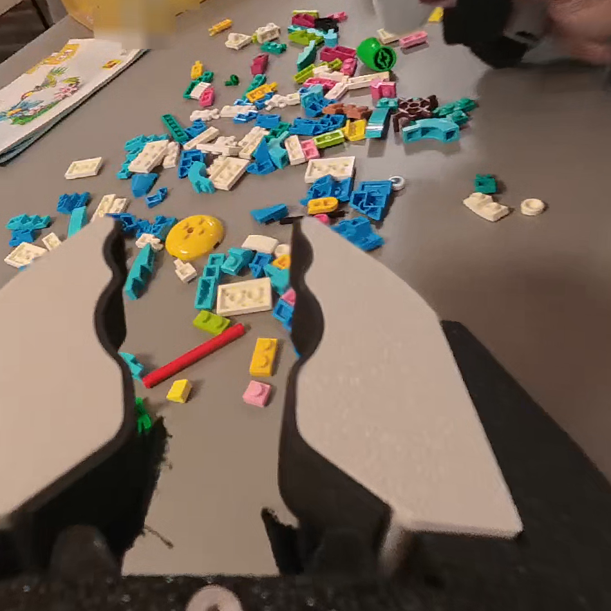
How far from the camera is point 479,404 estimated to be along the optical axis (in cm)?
8.5

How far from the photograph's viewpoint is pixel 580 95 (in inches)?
11.09

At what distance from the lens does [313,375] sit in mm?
84

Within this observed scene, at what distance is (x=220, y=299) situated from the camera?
0.23 m

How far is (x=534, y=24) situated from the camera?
0.870 feet

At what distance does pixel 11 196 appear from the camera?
0.33 meters

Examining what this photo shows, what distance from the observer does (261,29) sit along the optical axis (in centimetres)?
39.6

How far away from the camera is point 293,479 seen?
78 mm

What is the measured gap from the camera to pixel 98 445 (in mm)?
68
